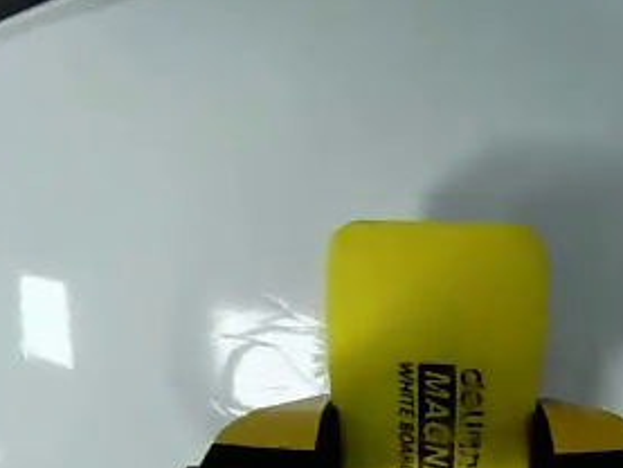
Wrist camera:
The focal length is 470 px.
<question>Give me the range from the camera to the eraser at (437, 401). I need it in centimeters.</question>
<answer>9.0 centimeters</answer>
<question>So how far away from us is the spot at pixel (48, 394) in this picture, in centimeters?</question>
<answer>23.3 centimeters</answer>
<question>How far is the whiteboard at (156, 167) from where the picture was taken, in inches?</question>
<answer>7.7 inches</answer>
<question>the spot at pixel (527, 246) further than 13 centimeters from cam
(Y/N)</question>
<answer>N</answer>
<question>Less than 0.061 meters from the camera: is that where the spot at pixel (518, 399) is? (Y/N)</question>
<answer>N</answer>
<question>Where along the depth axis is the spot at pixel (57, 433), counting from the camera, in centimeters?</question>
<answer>23.4 centimeters</answer>
